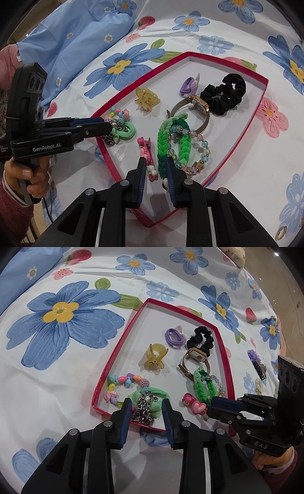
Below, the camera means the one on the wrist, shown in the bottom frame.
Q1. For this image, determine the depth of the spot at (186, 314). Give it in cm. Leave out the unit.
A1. 28.1

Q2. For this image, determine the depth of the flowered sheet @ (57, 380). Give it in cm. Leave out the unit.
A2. 12.0

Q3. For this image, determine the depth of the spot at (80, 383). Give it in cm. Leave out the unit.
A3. 13.3

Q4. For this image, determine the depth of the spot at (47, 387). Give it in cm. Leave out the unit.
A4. 11.0

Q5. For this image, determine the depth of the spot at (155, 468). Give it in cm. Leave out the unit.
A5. 10.2

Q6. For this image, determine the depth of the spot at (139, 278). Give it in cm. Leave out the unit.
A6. 29.7

